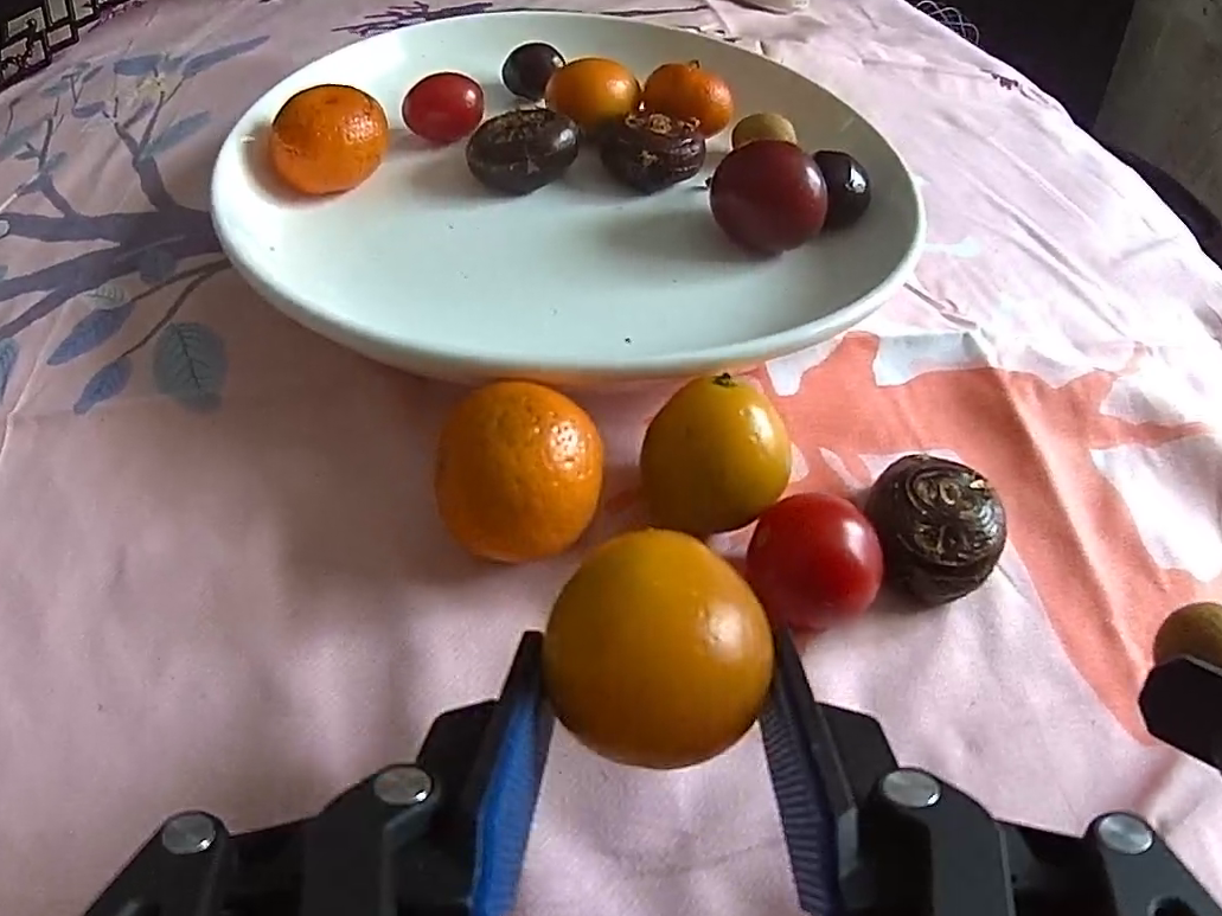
Find the true width of the orange at (656, 655).
(A) 36 millimetres
(B) 156 millimetres
(C) 75 millimetres
A
Which has the larger depth value, the red tomato at (814, 559) or the white plate at (583, 281)?
(A) the white plate
(B) the red tomato
A
Between the red tomato at (814, 559) and the orange at (656, 655), what's the distance?
(A) 64 millimetres
(B) 299 millimetres
(C) 139 millimetres
(D) 645 millimetres
A
